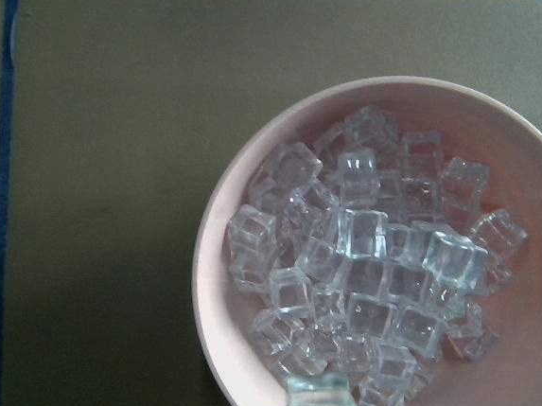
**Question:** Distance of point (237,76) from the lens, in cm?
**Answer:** Maybe 31.0 cm.

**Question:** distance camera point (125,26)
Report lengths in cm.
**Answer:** Its depth is about 31.0 cm.

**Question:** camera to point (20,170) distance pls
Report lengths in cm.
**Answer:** About 31.2 cm.

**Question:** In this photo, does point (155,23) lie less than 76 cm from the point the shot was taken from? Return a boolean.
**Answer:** True

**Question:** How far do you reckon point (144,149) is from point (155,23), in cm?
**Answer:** Roughly 8.9 cm.

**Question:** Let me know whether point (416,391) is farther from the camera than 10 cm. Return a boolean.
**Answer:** True

